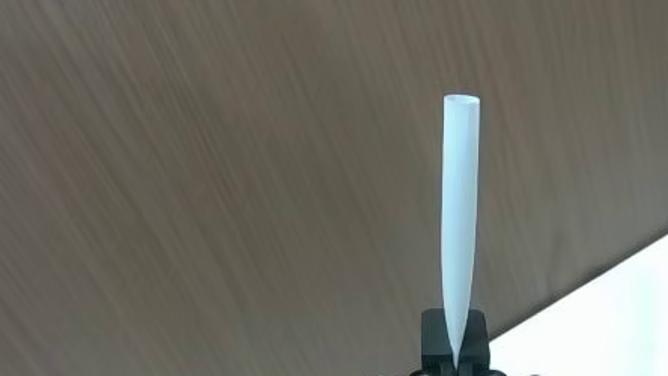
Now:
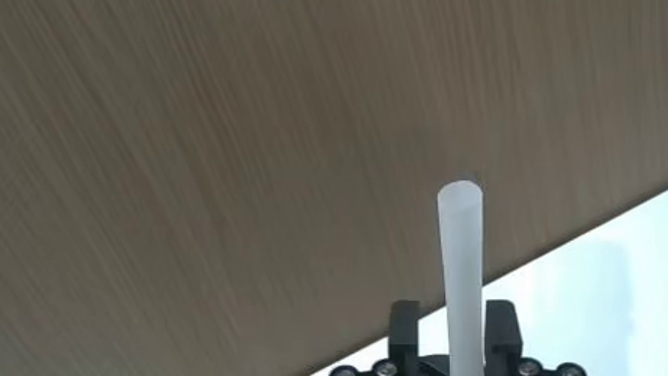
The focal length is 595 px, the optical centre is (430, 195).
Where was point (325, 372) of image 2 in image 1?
out of view
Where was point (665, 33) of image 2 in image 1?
[646, 92]
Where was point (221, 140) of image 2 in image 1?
[239, 225]
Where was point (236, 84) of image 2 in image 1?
[250, 175]
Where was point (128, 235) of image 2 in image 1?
[158, 316]
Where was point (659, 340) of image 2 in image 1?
out of view
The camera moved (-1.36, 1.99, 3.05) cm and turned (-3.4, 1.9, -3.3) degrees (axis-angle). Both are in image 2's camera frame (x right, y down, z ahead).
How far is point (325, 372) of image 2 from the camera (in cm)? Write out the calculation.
In image 1: out of view, so can't triangulate
Estimated depth: about 39.7 cm
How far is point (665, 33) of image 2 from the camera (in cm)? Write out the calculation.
In image 1: (646, 92)
Lens distortion: small
Without the rotation = (646, 92) rotated by (3.4, -1.9, 3.3) degrees = (633, 69)
Disparity in y = 69 - 33 = 36 px
Pixels from centre = 69 - 195 = -126 px
Depth = (focal length * move down - pixels from centre * move ahead) / disparity = (595 * 1.99 - (-126) * 3.05) / 36 = (1184.05 - (-384.3)) / 36 = 1568.35 / 36 = 43.6 cm
